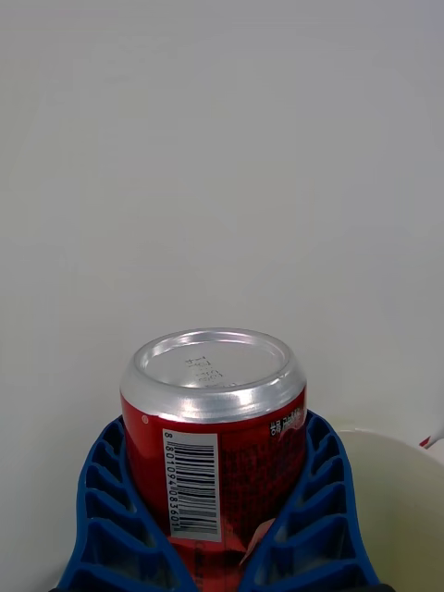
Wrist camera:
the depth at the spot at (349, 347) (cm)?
It's roughly 37.8cm from the lens.
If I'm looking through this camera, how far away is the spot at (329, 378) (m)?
0.376m or so.
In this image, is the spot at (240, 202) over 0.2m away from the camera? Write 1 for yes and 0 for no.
1
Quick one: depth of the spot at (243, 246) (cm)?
It's roughly 26.6cm from the lens.
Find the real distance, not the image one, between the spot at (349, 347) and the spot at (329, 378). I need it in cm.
Looks like 3.9cm.
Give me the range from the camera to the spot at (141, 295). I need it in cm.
Approximately 22.7cm.
